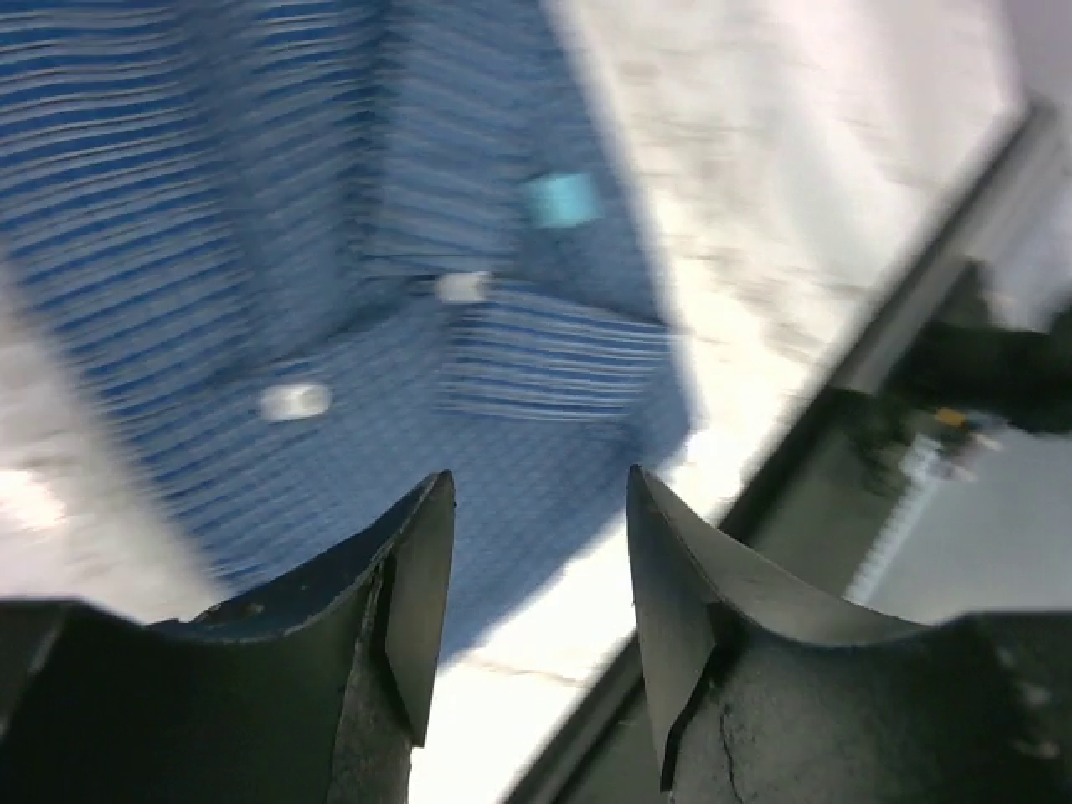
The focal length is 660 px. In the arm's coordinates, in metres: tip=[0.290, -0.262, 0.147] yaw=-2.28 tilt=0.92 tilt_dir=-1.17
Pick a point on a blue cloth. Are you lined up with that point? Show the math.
Blue cloth: pixel (243, 183)
Going straight down, the gripper lands at: (405, 437)
Offset right in the picture ≈ -0.050 m
Offset up in the picture ≈ 0.082 m
Picture right, in the arm's axes = (cos(yaw), sin(yaw)) = (cos(-2.28), sin(-2.28)) = (-0.651, -0.759)
Picture up, in the arm's axes = (-sin(yaw), cos(yaw)) = (0.759, -0.651)
Move = offset right × picture right + offset up × picture up = -0.050 × (-0.651, -0.759) + 0.082 × (0.759, -0.651) = (0.095, -0.015) m
Target = tip + move = (0.290, -0.262) + (0.095, -0.015) = (0.385, -0.277) m
Length of the move = √(0.095² + (-0.015)²) = 0.096 m
Lined up (within 0.02 m)? 0.096 ≥ 0.02, so no
